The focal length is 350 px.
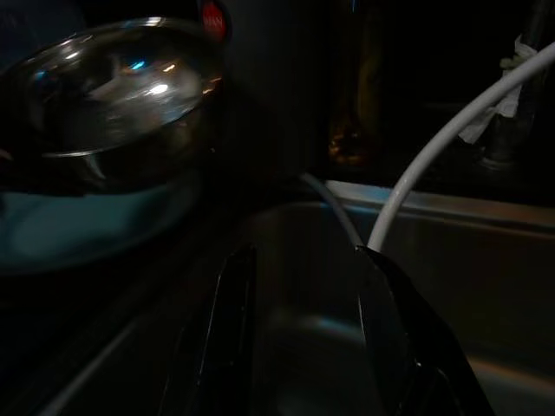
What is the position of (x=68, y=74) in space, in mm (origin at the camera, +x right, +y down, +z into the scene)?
(-157, -96, 263)

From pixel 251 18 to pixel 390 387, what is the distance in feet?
1.01

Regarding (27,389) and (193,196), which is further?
(193,196)

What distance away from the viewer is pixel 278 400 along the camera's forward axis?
0.36 m

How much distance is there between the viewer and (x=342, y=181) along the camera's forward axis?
0.38 metres

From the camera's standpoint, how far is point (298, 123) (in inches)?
14.01

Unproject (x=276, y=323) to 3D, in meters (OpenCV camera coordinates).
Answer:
(-0.001, 0.140, 0.404)

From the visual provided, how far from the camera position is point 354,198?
0.35m

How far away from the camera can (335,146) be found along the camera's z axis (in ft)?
1.29

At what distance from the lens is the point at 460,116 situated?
23.5 centimetres

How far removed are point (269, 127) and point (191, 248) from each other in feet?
0.46

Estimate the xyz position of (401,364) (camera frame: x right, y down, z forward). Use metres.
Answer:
(0.025, 0.033, 0.071)

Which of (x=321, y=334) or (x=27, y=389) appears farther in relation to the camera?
(x=321, y=334)

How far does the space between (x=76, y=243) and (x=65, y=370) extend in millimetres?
100

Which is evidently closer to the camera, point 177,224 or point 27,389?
point 27,389

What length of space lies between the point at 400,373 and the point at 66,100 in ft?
0.93

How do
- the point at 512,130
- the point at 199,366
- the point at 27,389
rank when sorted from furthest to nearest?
the point at 512,130, the point at 27,389, the point at 199,366

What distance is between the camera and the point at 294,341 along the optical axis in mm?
401

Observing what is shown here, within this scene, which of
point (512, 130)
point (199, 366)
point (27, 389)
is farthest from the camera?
point (512, 130)

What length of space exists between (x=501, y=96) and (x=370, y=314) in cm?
20.8

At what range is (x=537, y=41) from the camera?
27.8 cm

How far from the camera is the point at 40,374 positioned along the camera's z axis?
21.5 centimetres
